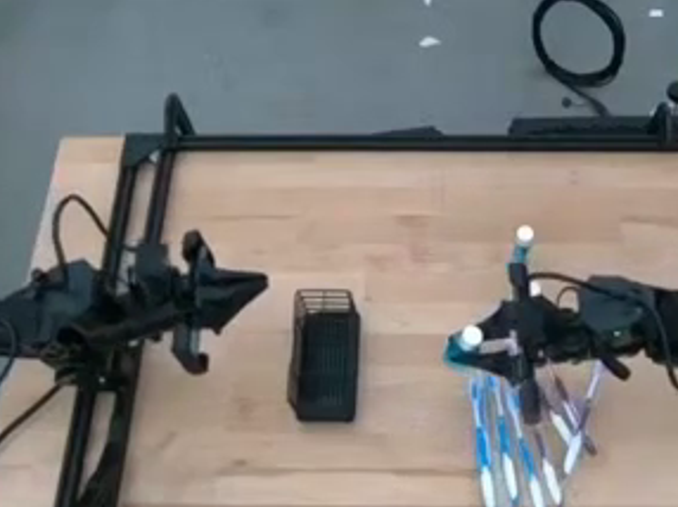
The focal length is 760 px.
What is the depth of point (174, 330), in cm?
78.7
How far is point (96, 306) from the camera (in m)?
0.783
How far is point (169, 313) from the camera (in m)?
0.827
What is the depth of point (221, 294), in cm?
83.1
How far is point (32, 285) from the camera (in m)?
0.775
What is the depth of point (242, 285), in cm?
84.0
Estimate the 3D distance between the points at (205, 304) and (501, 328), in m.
0.328
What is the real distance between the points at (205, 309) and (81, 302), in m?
0.122
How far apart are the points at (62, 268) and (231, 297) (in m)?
0.171
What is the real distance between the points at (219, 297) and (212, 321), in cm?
2.7
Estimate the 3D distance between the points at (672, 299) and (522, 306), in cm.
16.9
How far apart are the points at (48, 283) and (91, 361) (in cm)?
16.8
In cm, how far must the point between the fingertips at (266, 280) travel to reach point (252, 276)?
1.7
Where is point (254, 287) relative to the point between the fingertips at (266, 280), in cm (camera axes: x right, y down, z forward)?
-1.1, 0.7, -1.1
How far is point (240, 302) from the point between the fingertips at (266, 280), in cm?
3.7
